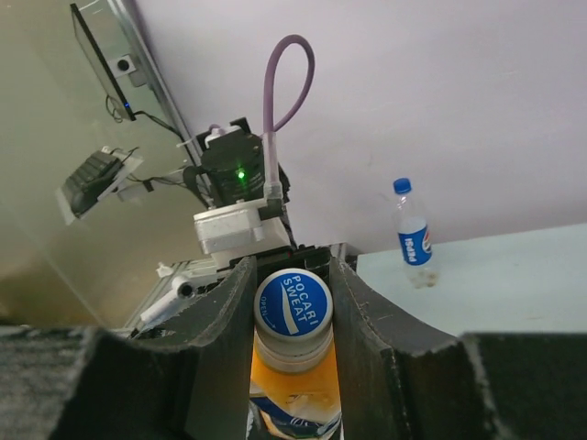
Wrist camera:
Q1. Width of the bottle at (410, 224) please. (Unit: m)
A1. 0.054 meters

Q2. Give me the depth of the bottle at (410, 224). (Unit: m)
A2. 0.662 meters

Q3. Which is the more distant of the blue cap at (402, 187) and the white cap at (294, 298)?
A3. the blue cap

